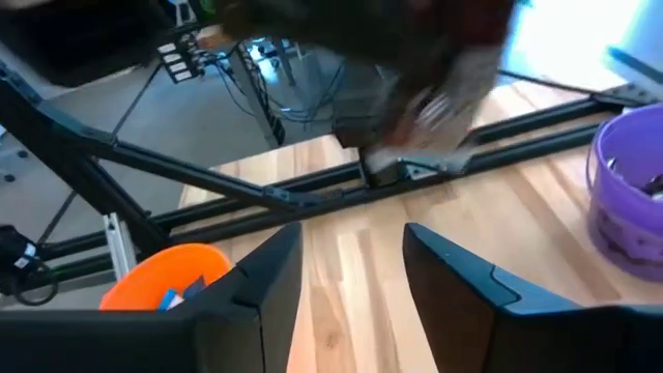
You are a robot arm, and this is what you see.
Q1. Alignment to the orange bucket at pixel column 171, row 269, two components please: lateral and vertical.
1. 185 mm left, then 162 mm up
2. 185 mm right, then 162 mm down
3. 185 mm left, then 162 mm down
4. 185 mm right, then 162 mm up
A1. 3.

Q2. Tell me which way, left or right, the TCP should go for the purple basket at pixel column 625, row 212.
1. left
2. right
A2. 2.

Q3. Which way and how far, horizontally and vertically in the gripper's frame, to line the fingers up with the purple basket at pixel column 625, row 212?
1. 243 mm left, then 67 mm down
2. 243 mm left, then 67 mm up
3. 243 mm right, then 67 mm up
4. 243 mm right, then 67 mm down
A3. 4.

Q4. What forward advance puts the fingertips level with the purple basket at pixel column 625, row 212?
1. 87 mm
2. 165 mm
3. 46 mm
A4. 2.

